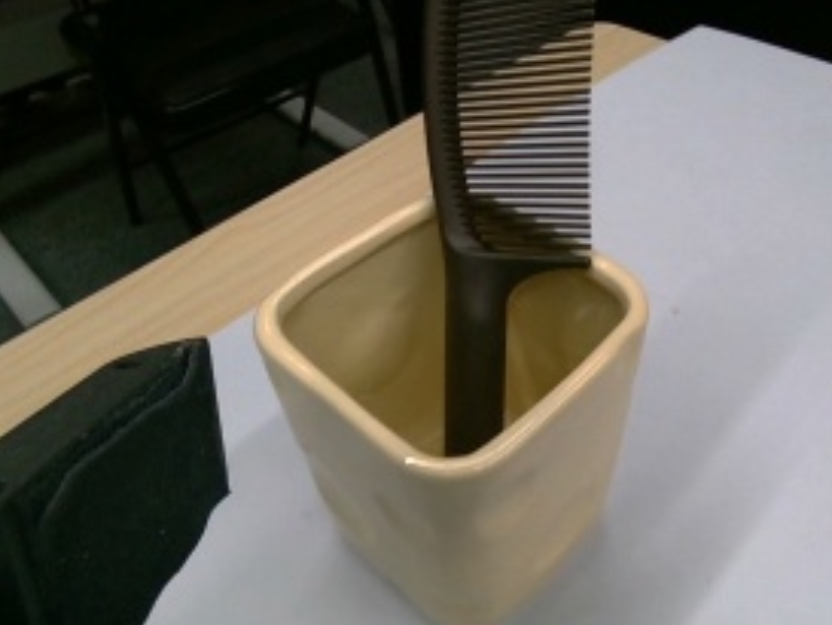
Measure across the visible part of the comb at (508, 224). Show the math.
Actual span ≈ 4.2 cm
Edges: (440, 224), (589, 224)
Span in the image = 589 - 440 = 149 px
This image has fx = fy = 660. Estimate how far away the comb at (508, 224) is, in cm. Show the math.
Distance = focal length * actual span / span in the image = 660 * 4.2 / 149 = 18.6 cm
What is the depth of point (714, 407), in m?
0.283
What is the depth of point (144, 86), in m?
0.948
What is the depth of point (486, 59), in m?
0.176
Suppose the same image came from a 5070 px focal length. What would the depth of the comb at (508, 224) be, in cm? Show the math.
Distance = focal length * actual span / span in the image = 5070 * 4.2 / 149 = 142.9 cm
